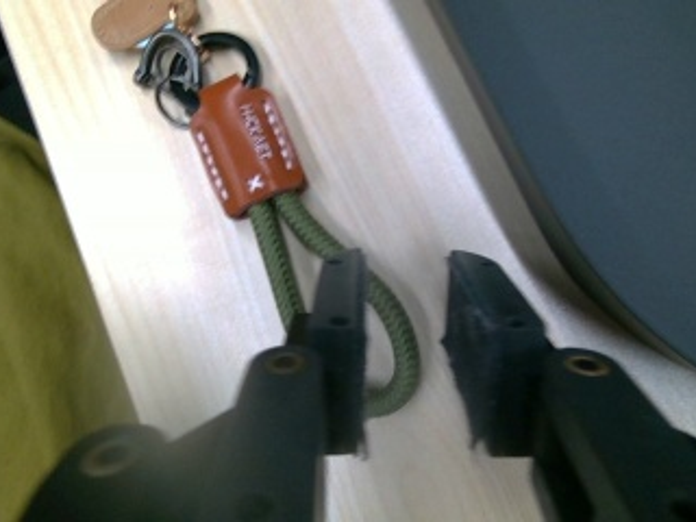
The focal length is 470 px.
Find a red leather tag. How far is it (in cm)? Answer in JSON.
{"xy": [242, 138], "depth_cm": 13.2}
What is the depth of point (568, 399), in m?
0.063
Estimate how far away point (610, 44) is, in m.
0.116
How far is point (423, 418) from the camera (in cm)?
12.6
